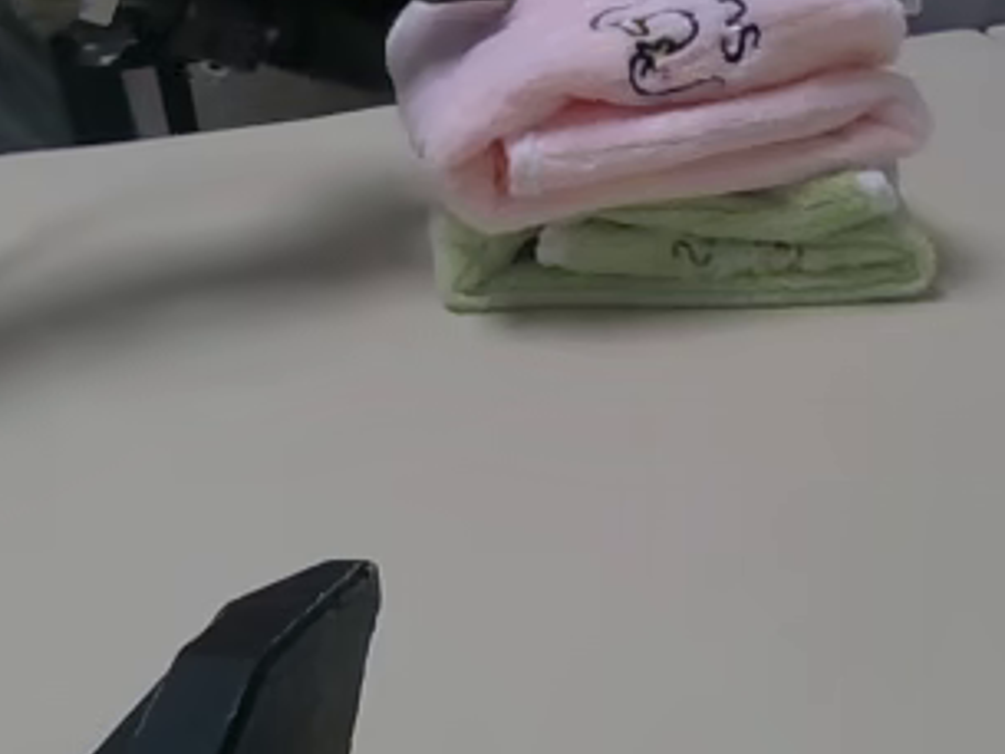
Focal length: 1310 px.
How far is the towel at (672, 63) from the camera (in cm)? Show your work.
Physical size ~ 16.7 cm
Edges: (404, 110), (904, 24)
Size in pixels = sqrt((904 - 404)**2 + (110 - 24)**2) = 507 px
Distance = focal length * physical size / size in pixels = 1310 * 16.7 / 507 = 43.1 cm
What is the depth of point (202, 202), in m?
0.569
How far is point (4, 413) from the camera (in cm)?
41.3
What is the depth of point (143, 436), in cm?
39.7
